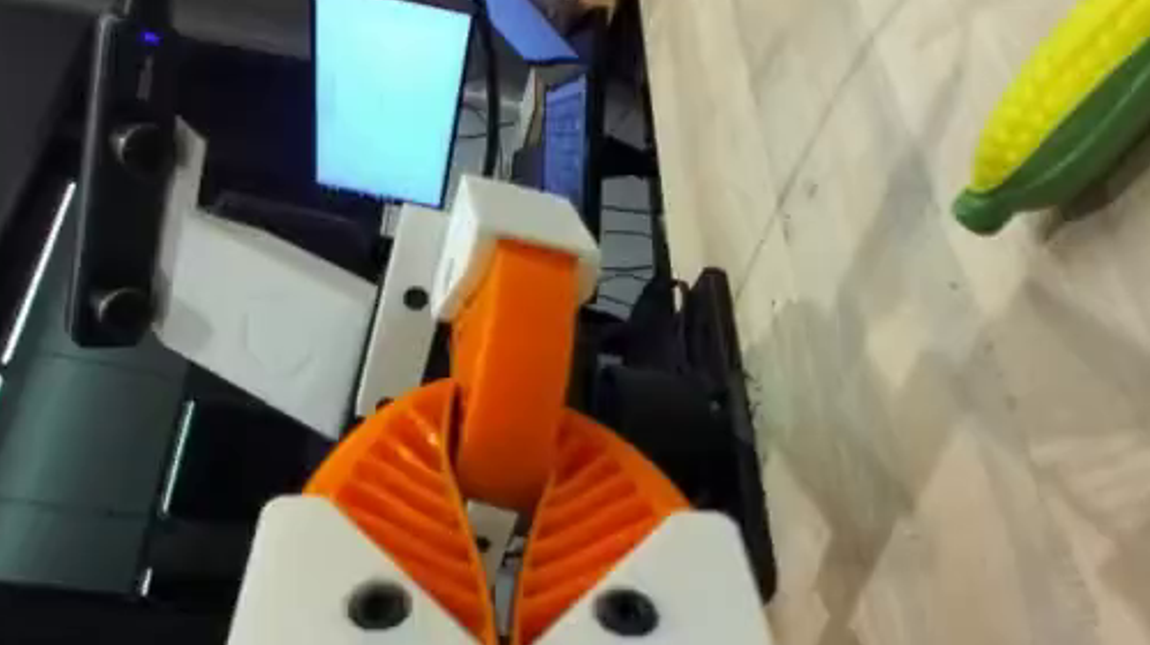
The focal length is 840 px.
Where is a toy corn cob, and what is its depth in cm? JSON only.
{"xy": [1091, 97], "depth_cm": 20.9}
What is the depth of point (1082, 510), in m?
0.225
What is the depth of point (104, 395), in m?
4.117
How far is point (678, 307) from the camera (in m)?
0.523
